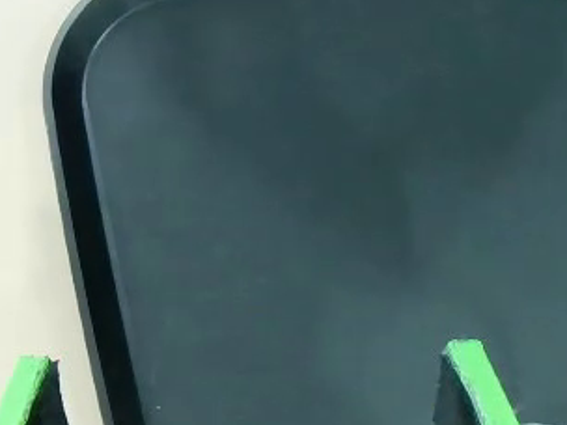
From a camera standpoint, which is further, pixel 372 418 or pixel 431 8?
pixel 431 8

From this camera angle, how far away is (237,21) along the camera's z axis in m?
0.29

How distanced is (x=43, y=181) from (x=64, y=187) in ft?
0.08

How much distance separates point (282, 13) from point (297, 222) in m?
0.09

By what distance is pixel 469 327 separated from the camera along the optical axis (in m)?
0.27

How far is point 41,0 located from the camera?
29.4cm

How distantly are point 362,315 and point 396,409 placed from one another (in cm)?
4.0

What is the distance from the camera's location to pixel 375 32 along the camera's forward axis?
0.29 metres

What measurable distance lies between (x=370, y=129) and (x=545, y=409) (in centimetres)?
14.0

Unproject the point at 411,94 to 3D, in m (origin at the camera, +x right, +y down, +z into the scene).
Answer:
(0.055, -0.051, 0.285)

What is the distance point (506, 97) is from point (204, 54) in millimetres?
134

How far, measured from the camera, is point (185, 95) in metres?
0.28

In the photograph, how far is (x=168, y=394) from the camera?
0.851 ft

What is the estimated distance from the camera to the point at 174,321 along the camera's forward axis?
0.869ft

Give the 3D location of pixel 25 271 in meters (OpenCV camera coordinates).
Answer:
(-0.109, 0.026, 0.271)

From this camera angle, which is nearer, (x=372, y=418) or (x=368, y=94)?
(x=372, y=418)

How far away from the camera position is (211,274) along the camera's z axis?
10.58 inches

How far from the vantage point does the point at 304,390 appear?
261 millimetres

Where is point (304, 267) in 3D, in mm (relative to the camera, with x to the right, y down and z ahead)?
(9, 22, 270)

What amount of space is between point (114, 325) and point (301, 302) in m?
0.07
